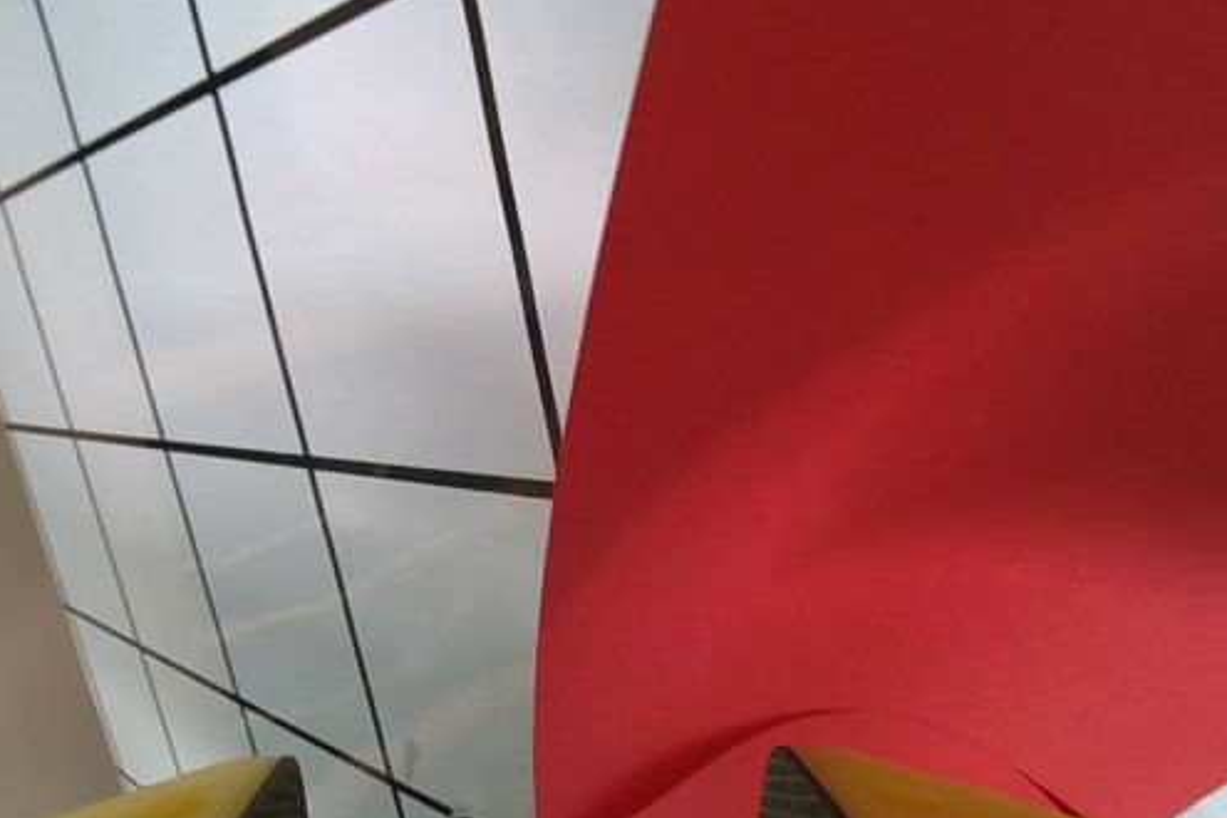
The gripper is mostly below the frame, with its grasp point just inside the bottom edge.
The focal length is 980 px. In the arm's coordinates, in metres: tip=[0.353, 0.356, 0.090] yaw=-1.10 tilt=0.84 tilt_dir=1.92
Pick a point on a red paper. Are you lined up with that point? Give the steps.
Red paper: at (1054, 447)
Spot straight below the gripper: (920, 542)
Offset right in the picture ≈ 0.021 m
Offset up in the picture ≈ 0.025 m
Picture right, in the arm's axes = (cos(yaw), sin(yaw)) = (cos(-1.10), sin(-1.10)) = (0.454, -0.891)
Picture up, in the arm's axes = (-sin(yaw), cos(yaw)) = (0.891, 0.454)
Move = offset right · picture right + offset up · picture up = 0.021 · (0.454, -0.891) + 0.025 · (0.891, 0.454) = (0.032, -0.007) m
Goal = tip + move = (0.353, 0.356) + (0.032, -0.007) = (0.385, 0.349) m
Distance to move = √(0.032² + (-0.007)²) = 0.033 m
Lined up (within 0.02 m)? 0.033 ≥ 0.02, so no
